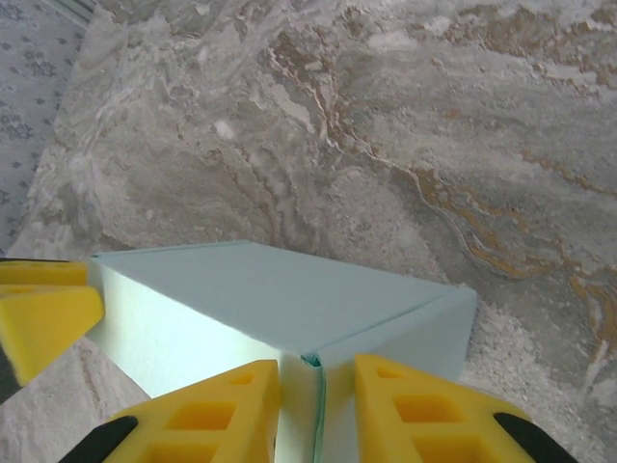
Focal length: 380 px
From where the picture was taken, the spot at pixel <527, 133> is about 187 mm away.
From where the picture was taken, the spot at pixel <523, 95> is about 192 mm away.
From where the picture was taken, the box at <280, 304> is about 133 mm away.
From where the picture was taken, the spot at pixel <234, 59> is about 351 mm away.
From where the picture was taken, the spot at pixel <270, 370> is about 83 mm away.
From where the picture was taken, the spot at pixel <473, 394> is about 70 mm away.
